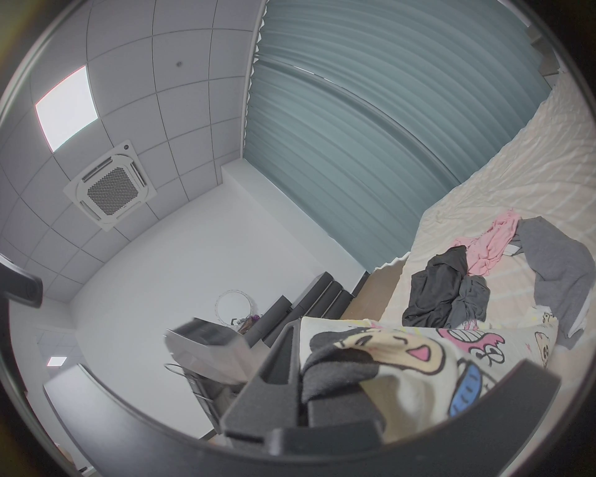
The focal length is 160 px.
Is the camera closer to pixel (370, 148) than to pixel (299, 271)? yes
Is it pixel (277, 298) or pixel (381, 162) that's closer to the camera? pixel (381, 162)
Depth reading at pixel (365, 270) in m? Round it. 2.3
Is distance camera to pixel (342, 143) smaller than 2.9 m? yes
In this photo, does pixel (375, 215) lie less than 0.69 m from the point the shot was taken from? no
